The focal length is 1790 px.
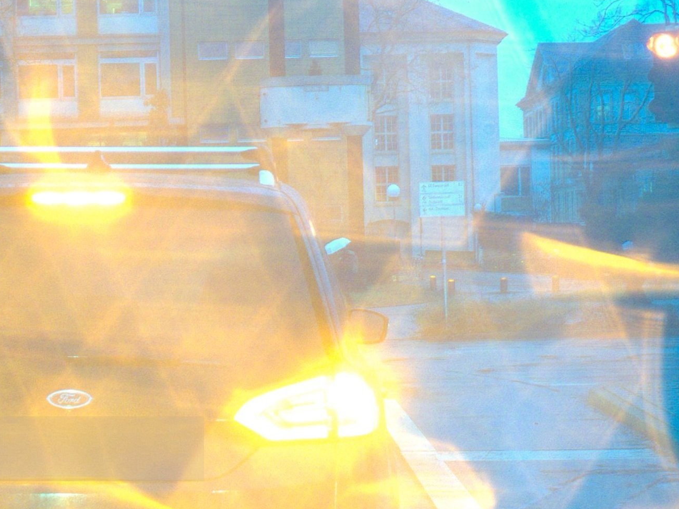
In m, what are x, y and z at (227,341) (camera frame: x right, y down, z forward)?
(-0.30, 0.23, 4.77)

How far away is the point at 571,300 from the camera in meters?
12.6

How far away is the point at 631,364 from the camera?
41.2 ft

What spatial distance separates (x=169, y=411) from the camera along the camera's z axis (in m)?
4.71

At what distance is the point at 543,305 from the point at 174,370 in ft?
26.8

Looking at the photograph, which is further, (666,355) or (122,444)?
(666,355)

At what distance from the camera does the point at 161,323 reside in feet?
15.6

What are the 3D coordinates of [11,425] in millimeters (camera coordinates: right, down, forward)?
(-868, 448, 4704)

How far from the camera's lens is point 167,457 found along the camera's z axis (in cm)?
468

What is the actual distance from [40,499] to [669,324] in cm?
847

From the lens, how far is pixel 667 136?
12606 mm

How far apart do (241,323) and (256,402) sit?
0.71 ft

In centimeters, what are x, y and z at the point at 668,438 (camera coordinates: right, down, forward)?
(230, 128, 1253)

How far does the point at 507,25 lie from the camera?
15.8 meters

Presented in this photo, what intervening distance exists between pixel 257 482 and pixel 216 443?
15cm

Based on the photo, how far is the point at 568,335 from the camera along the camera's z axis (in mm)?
12754

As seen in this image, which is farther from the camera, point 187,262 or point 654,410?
point 654,410

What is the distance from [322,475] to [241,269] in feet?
1.93

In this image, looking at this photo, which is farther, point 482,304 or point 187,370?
point 482,304

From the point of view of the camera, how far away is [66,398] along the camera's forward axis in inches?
186

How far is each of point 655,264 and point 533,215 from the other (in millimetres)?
924
